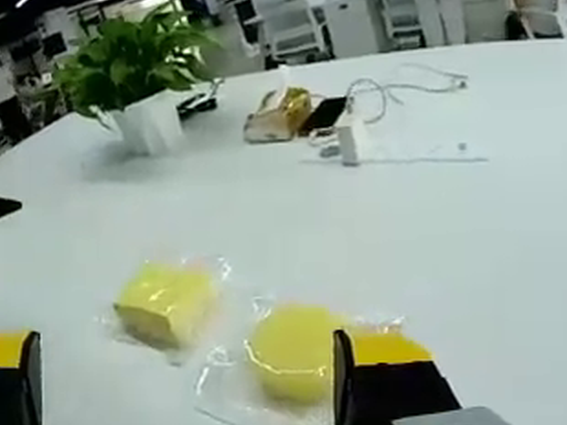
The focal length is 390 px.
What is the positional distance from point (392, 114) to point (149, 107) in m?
0.513

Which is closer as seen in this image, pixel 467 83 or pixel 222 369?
pixel 222 369

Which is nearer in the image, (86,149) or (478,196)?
(478,196)

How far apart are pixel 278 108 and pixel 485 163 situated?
1.236 ft

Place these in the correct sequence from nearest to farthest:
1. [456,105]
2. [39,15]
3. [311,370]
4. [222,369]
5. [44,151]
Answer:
[311,370], [222,369], [456,105], [44,151], [39,15]

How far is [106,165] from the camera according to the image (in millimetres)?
889

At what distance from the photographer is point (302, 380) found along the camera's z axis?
26.7cm

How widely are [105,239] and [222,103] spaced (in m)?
0.612

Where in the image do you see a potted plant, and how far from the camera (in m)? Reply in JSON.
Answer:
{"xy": [138, 72], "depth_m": 0.737}

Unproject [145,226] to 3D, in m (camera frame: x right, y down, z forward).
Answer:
(-0.216, 0.024, 0.582)

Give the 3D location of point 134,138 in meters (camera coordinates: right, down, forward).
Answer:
(-0.343, -0.171, 0.835)

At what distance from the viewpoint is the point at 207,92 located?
3.666 ft

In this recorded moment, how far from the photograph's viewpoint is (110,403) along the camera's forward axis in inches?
12.01

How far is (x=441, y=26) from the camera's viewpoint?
2.464 meters

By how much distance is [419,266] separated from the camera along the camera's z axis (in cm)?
37.1

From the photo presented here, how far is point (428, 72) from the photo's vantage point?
0.826m

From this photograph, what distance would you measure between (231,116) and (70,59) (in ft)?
1.371

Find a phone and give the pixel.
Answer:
[326,114]

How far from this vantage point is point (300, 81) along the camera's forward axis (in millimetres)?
1024

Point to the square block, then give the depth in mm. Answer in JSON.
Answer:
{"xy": [163, 303], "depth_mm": 356}

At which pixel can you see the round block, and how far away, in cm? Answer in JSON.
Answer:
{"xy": [293, 350], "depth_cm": 28.2}
